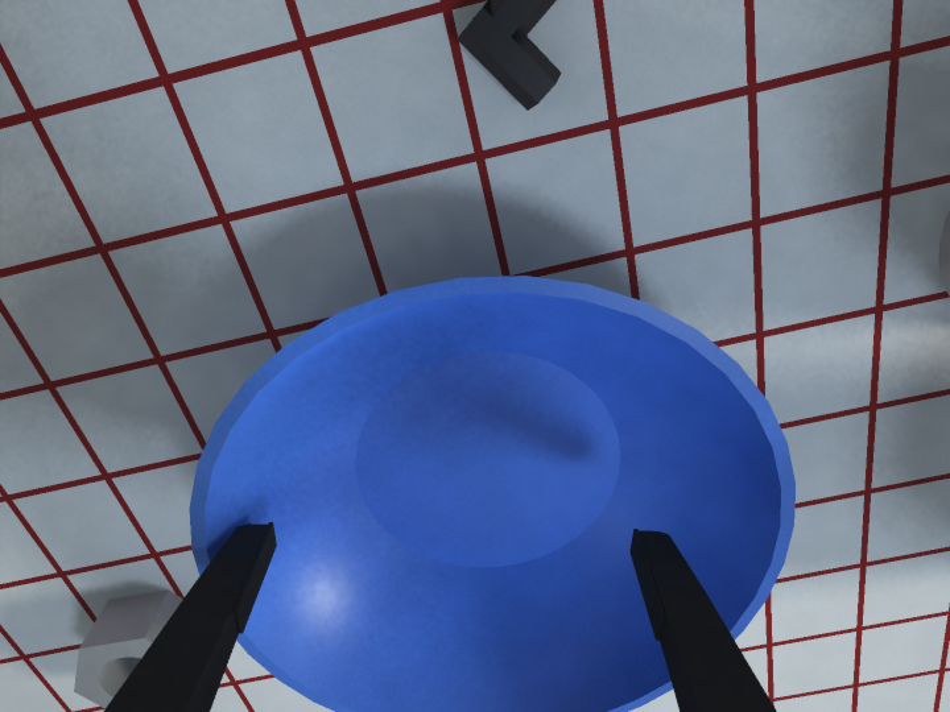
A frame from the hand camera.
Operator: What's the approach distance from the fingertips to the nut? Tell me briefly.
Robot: About 1.0 cm, forward only.
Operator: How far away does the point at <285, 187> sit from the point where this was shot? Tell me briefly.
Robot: Approximately 13.6 cm.
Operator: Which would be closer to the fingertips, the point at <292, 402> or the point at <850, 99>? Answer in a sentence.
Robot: It's the point at <292, 402> that's closer.
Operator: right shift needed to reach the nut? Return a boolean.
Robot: false
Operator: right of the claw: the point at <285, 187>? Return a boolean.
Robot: false
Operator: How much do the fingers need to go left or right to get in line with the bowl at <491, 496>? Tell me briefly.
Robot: Roughly 0.9 cm right for the bowl.
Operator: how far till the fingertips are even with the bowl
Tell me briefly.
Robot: Looks like 2.5 cm.
